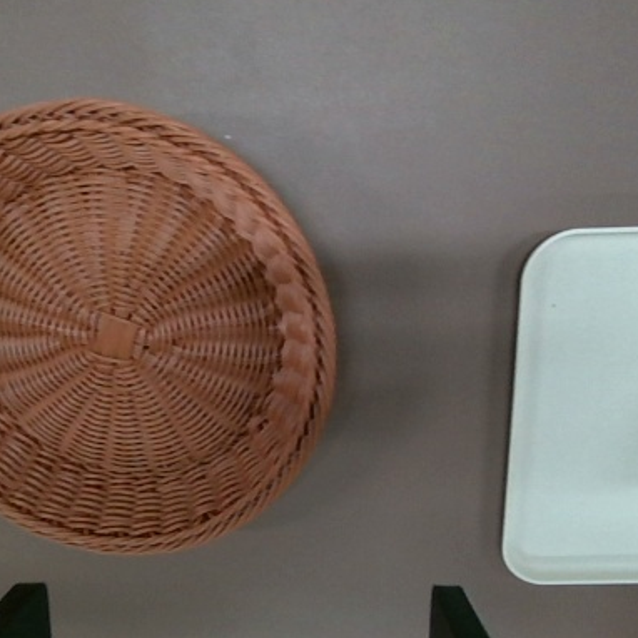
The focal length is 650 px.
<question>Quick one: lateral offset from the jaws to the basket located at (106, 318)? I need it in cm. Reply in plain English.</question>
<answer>Centering the tool tip on the basket located at (106, 318) calls for a sideways translation of 11.3cm left.</answer>
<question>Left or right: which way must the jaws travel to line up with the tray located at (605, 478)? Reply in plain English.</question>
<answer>Compared with the jaws, the tray located at (605, 478) is off to the right.</answer>
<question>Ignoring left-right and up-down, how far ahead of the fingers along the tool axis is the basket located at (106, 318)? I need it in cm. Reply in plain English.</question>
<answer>The forward distance from the fingertips along the gripper's pointing direction to the basket located at (106, 318) is 28.9cm.</answer>
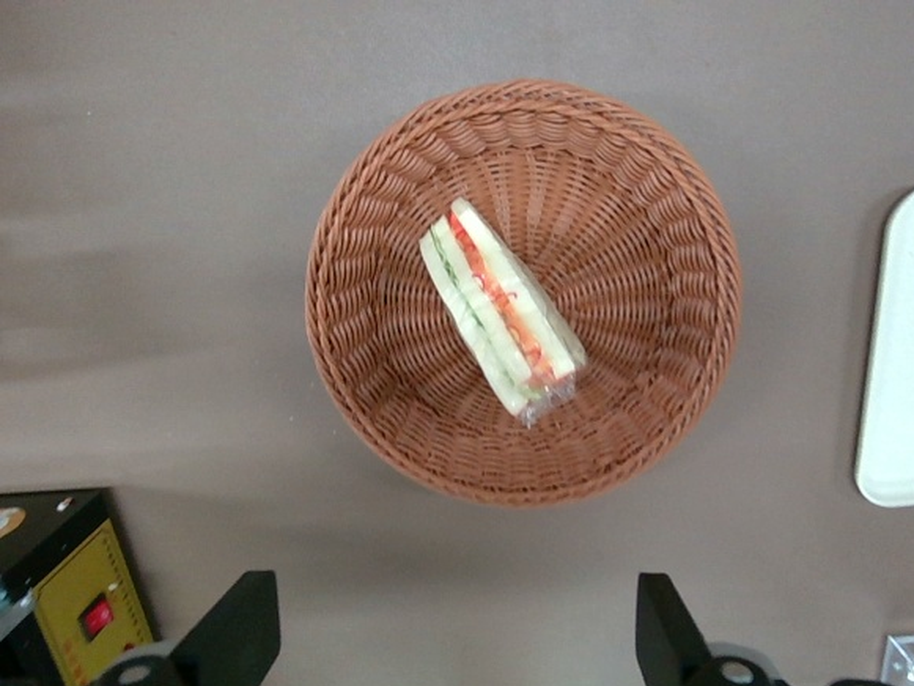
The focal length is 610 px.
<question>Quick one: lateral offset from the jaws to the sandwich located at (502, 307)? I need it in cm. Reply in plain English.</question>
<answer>Centering the tool tip on the sandwich located at (502, 307) calls for a sideways translation of 1.0cm right.</answer>
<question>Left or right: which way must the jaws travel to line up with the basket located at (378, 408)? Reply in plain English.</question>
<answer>Compared with the jaws, the basket located at (378, 408) is off to the left.</answer>
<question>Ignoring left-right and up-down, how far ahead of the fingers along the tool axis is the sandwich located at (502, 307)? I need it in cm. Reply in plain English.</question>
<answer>The forward distance from the fingertips along the gripper's pointing direction to the sandwich located at (502, 307) is 21.5cm.</answer>
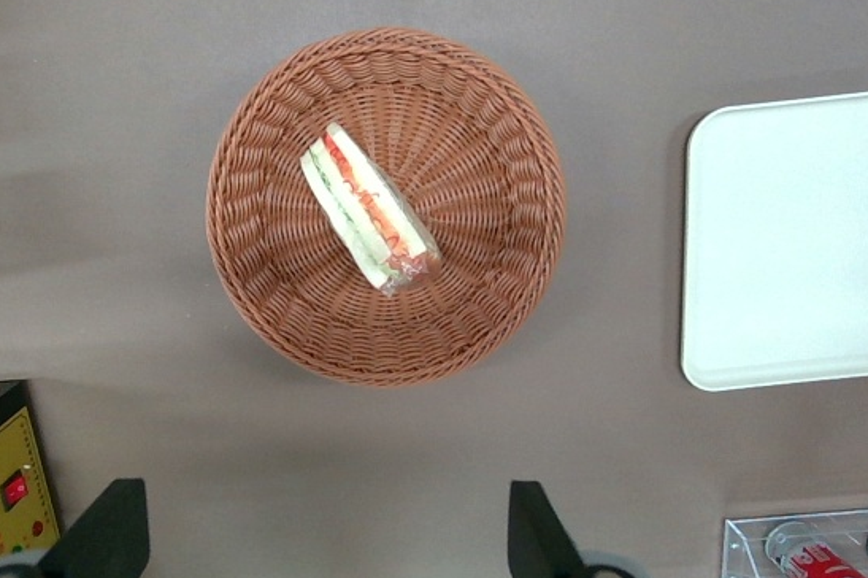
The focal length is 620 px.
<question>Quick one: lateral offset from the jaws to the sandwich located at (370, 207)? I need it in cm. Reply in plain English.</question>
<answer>Centering the tool tip on the sandwich located at (370, 207) calls for a sideways translation of 0.8cm right.</answer>
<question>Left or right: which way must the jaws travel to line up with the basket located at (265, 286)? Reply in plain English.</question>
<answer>Compared with the jaws, the basket located at (265, 286) is off to the left.</answer>
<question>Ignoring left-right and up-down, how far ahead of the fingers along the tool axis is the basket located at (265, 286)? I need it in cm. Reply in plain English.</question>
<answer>The forward distance from the fingertips along the gripper's pointing direction to the basket located at (265, 286) is 38.4cm.</answer>
